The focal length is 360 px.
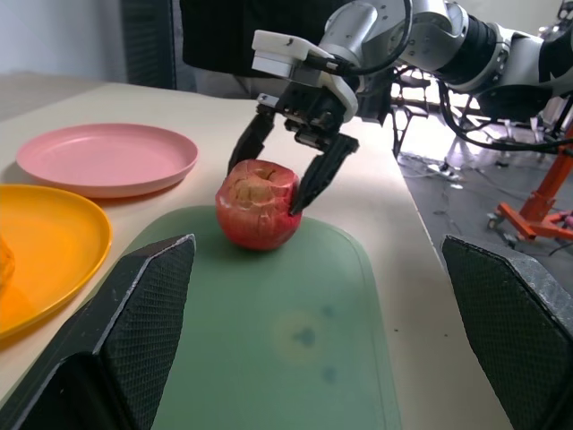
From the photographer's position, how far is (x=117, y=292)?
6.6 centimetres

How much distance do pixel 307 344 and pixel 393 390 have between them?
0.060 m

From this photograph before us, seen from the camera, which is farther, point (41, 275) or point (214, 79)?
point (214, 79)

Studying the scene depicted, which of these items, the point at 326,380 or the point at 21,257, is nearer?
the point at 326,380

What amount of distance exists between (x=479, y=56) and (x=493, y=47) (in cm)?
1.5

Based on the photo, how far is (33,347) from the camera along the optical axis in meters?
0.212

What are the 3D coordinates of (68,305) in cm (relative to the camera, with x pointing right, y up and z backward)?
(-15.2, -6.1, -24.2)

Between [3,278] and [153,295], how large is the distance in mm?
241

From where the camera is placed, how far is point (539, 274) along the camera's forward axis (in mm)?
71

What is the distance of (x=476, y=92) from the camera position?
0.354m

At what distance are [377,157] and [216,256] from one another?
1.181 ft

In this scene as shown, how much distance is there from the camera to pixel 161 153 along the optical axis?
47.5 centimetres

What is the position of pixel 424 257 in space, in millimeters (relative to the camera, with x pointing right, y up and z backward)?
(134, -40, -343)

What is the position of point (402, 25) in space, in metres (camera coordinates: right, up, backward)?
(0.098, 0.163, -0.298)

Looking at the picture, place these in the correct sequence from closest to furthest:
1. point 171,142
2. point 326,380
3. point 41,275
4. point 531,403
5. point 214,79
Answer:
point 531,403
point 326,380
point 41,275
point 171,142
point 214,79

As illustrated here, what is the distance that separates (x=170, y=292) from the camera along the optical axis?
0.082 m

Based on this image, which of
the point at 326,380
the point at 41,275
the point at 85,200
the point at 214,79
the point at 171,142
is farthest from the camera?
the point at 214,79

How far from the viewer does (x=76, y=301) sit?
0.807 ft

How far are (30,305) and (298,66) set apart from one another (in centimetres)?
25.4

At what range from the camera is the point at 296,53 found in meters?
0.256

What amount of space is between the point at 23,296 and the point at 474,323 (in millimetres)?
277

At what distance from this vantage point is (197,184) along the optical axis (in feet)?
1.375
